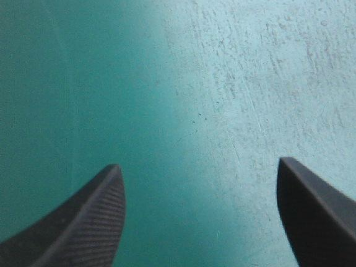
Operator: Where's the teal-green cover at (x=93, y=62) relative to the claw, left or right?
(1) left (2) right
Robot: 1
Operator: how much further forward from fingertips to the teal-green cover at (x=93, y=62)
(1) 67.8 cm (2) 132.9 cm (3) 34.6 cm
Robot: 3
